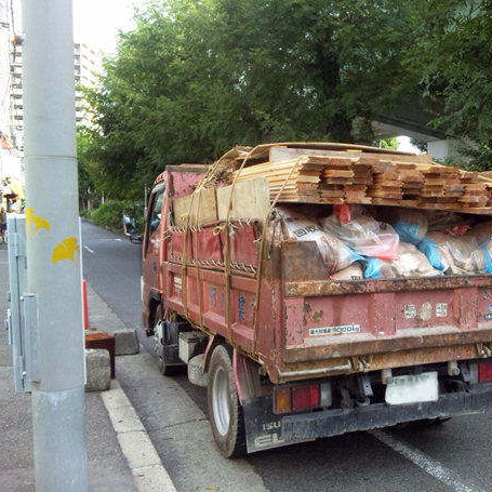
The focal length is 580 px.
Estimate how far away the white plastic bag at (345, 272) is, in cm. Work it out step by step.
Endpoints: (330, 276), (363, 274)
Physical span ≈ 22.2 cm
Span in the image = √((363 - 330)² + (276 - 274)²) = 33 px
Depth = focal length × physical span / span in the image = 580 × 22.2 / 33 = 390.2 cm
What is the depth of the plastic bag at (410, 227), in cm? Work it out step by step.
Endpoints: (410, 209), (410, 243)
Physical span ≈ 25.7 cm
Span in the image = 243 - 209 = 34 px
Depth = focal length × physical span / span in the image = 580 × 25.7 / 34 = 438.4 cm
